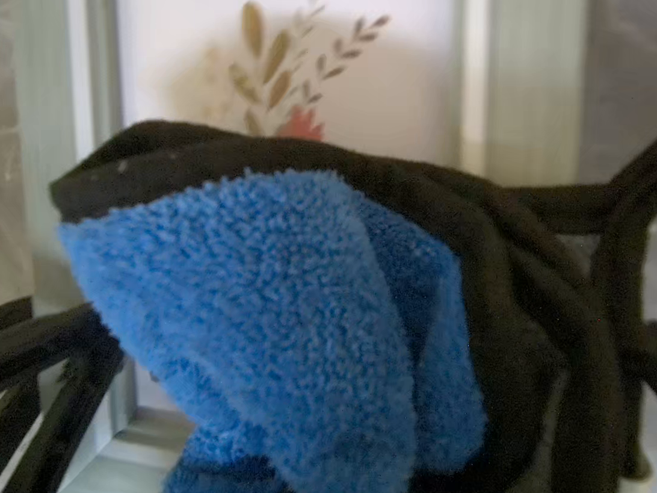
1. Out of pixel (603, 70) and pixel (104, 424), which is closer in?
pixel (603, 70)
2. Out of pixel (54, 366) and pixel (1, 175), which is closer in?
pixel (54, 366)
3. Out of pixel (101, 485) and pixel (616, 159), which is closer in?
pixel (616, 159)
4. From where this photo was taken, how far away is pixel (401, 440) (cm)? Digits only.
7.2
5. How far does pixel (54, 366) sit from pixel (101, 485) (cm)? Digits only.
4.5
